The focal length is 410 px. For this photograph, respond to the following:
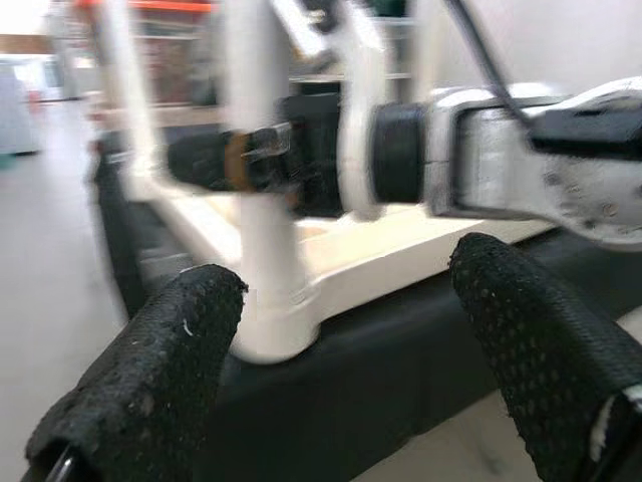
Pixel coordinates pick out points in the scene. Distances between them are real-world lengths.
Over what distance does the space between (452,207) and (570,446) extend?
11.8 cm

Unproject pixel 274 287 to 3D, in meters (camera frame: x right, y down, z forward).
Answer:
(-0.029, 0.028, 0.236)

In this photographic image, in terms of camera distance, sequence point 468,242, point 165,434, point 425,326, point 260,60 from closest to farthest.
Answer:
point 165,434 → point 468,242 → point 260,60 → point 425,326

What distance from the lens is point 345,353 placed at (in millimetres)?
252

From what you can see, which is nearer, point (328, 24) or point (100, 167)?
point (328, 24)

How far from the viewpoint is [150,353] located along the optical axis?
2.43 inches

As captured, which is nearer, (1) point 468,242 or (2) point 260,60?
(1) point 468,242

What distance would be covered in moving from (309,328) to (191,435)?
0.189 m

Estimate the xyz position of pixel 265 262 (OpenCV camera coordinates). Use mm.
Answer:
(-33, 14, 228)

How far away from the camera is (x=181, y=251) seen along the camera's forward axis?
37.8 cm

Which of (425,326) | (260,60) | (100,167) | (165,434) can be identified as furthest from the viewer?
(100,167)

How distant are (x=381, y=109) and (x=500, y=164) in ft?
0.172

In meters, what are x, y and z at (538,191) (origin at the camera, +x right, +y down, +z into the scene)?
(0.080, -0.018, 0.152)

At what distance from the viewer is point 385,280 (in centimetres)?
30.5

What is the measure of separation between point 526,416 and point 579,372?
1.5cm

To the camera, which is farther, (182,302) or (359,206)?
(359,206)

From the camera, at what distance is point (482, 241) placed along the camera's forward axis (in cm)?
9.3

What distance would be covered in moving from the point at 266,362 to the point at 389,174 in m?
0.136

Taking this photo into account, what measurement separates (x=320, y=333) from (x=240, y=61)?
0.168 m

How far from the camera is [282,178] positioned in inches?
7.50

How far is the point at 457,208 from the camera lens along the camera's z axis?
17.1cm

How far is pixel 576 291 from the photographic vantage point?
0.071 meters

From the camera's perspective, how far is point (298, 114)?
181mm
